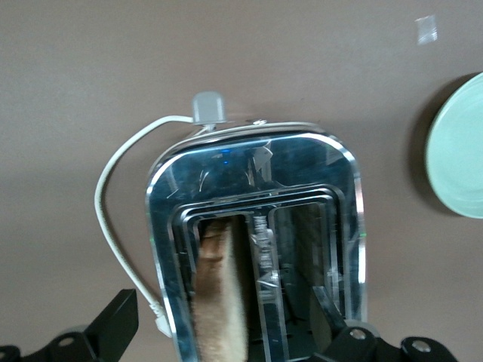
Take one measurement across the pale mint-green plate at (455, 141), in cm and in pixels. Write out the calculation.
Real size: about 15.5 cm
Opposite edges: (454, 93), (454, 211)
Size in the image = 211 - 93 = 118 px
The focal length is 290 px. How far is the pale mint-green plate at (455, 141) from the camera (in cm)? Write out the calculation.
Depth = focal length * real size / size in the image = 290 * 15.5 / 118 = 38.1 cm
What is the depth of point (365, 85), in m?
0.365
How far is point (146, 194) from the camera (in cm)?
19.1
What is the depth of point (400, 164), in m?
0.393
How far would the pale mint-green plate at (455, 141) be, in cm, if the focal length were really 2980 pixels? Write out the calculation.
Depth = focal length * real size / size in the image = 2980 * 15.5 / 118 = 391.4 cm
